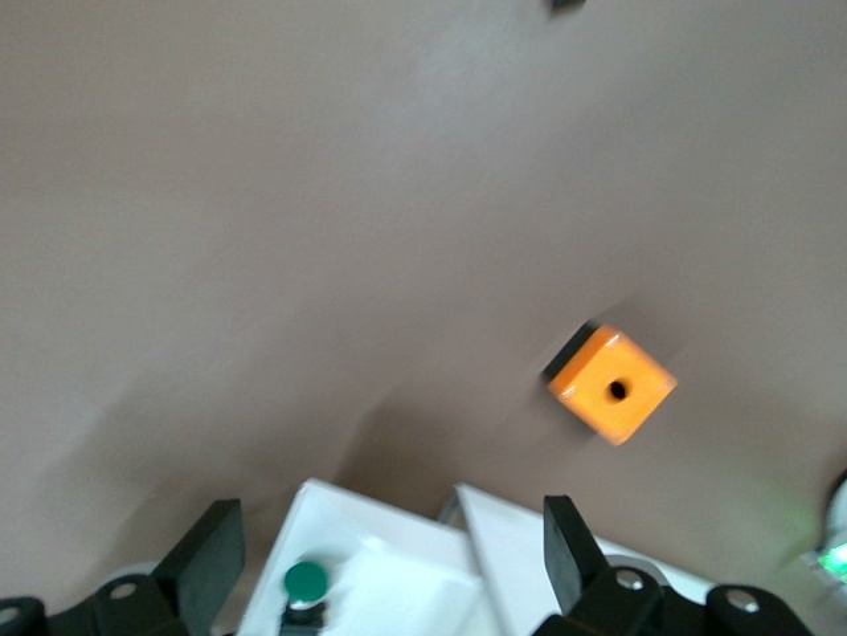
### To aim straight at the green button, how far up or down in the gripper's frame should the gripper travel?
19.1 centimeters down

### The green button, left of the hand or right of it?
left

### The green button — how far ahead of the fingertips along the approach axis?
approx. 24.6 centimeters

